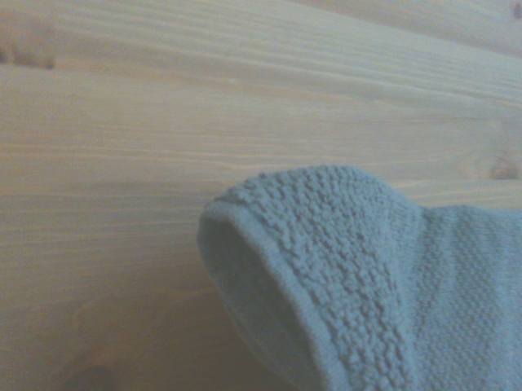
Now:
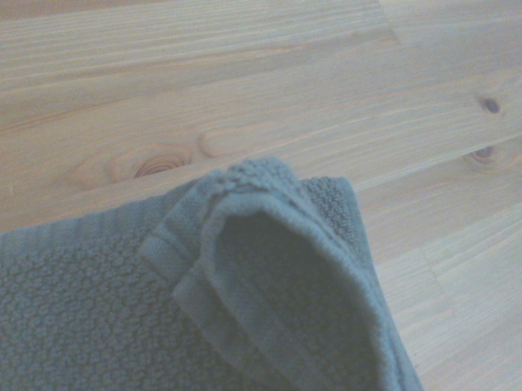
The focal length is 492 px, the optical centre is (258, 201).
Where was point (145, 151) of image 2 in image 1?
[506, 158]
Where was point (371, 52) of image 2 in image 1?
out of view
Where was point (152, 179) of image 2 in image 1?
[511, 181]
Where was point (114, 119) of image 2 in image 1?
[490, 129]
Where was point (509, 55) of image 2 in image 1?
out of view
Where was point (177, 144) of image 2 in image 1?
[521, 160]
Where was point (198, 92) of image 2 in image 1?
out of view
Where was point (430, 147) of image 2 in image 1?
out of view
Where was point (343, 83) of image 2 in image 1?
out of view
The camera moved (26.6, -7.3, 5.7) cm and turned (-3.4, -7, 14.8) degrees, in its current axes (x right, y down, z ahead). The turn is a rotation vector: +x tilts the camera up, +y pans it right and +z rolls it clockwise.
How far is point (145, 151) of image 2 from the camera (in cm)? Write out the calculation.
Match in image 1: (506, 158)
Lens distortion: small
Without the rotation = (506, 158) rotated by (3.4, 7, -14.8) degrees = (564, 49)
Shift in x = 564 - 145 = 419 px
Pixels from centre = 564 - 258 = 306 px
Depth = (focal length × move right - pixels from centre × move ahead) / shift = (492 × 26.6 - 306 × 5.7) / 419 = (13087.2 - 1744.2) / 419 = 11343 / 419 = 27.1 cm
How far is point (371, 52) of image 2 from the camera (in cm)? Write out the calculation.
Match in image 1: out of view, so can't triangulate
Estimated depth ≈ 35.8 cm
